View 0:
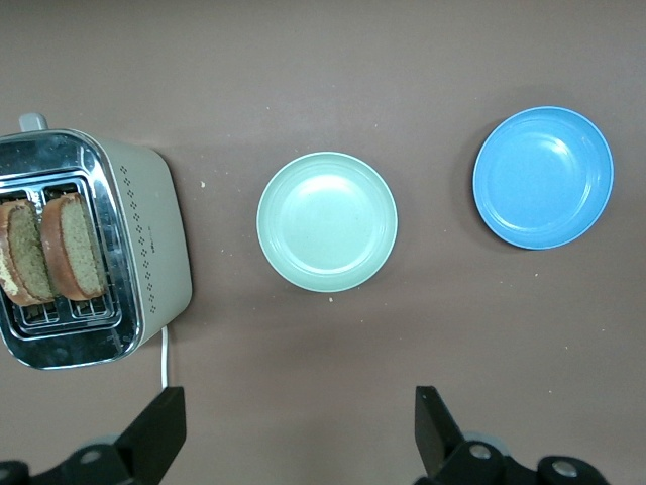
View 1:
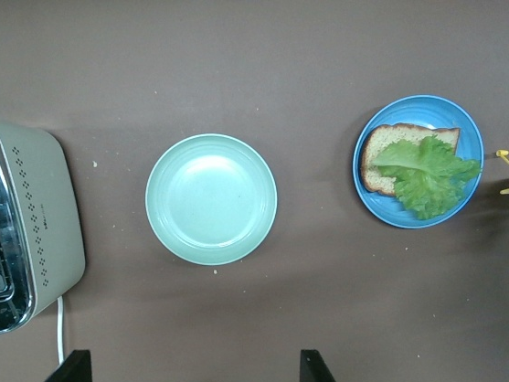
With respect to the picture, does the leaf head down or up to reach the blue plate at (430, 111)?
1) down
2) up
2
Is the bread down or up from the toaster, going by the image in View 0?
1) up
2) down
2
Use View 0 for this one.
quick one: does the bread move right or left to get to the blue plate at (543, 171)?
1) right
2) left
1
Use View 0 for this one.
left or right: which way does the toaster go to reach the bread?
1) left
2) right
1
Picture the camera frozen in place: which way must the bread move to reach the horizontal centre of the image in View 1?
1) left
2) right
1
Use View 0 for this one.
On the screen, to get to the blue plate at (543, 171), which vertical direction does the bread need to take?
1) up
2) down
1
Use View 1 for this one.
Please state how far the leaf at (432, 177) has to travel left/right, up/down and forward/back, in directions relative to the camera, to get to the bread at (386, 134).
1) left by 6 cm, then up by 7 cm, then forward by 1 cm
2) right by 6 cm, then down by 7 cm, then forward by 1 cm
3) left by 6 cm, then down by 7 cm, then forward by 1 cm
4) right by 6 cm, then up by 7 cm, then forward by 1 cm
1
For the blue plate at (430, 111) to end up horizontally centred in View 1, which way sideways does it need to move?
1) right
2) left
2
